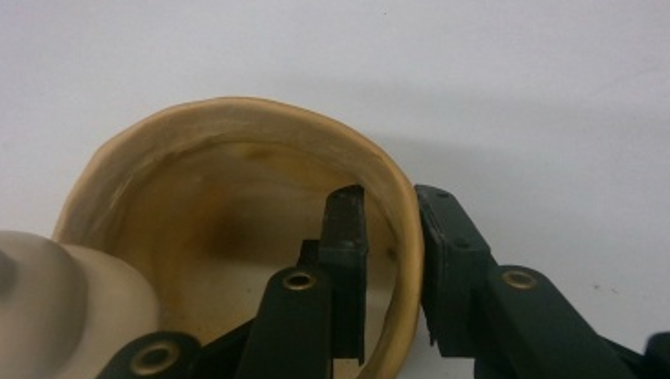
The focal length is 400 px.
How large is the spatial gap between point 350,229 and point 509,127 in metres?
0.10

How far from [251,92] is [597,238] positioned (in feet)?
0.49

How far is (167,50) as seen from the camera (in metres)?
0.20

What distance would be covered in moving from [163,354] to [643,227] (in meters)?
0.15

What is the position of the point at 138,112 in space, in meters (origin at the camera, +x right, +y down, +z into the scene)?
(-0.091, -0.036, 0.189)

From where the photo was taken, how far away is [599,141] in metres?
0.15

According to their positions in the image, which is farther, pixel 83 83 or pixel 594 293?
pixel 83 83

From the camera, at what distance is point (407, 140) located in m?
0.16

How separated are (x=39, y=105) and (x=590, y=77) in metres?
0.25

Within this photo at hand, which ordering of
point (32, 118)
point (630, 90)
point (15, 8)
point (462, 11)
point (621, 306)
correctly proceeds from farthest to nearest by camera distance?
point (15, 8) > point (32, 118) > point (462, 11) > point (630, 90) > point (621, 306)

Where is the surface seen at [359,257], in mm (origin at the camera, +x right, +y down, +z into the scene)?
(5, 13, 75)

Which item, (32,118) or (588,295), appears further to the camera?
(32,118)

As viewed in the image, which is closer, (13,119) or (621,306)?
(621,306)

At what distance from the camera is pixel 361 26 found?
0.18m

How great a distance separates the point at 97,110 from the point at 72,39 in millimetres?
52

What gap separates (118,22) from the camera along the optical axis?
0.696 feet

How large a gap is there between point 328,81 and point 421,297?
11.8cm

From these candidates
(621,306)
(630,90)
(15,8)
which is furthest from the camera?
(15,8)

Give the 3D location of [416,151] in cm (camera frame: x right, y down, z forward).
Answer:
(3.3, -1.5, 15.8)

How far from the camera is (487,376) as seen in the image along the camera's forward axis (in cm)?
7.0

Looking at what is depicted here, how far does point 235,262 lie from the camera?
14.6cm

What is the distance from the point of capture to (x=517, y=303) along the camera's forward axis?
6.4 cm

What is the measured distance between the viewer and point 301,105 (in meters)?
0.17
